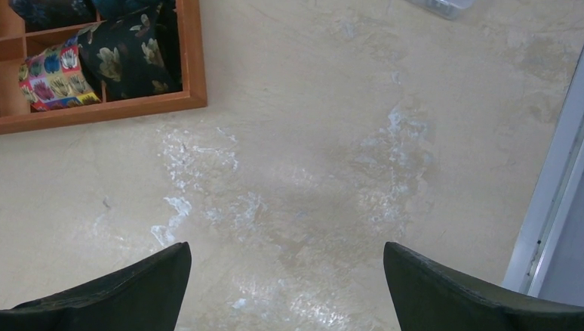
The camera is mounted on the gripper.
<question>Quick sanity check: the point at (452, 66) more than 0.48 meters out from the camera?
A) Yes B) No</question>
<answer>B) No</answer>
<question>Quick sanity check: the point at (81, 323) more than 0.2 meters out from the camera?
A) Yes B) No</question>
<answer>B) No</answer>
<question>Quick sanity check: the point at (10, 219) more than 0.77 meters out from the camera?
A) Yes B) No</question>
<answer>B) No</answer>
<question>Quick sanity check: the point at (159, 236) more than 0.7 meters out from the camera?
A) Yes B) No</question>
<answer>B) No</answer>
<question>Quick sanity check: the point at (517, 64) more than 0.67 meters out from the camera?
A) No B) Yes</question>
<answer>A) No</answer>
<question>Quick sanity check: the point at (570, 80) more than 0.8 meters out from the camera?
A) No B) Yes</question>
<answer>A) No</answer>
